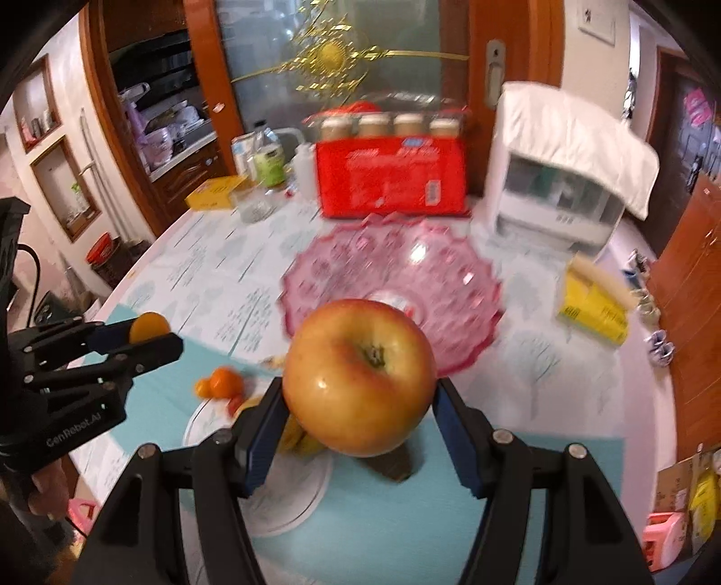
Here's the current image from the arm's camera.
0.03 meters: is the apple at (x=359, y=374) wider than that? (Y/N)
Y
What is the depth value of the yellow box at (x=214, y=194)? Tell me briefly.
Close to 0.603 meters.
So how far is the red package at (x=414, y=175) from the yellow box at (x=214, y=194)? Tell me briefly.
approx 0.510 meters
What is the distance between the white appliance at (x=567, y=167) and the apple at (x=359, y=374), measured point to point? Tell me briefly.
Around 0.401 meters, point to point.
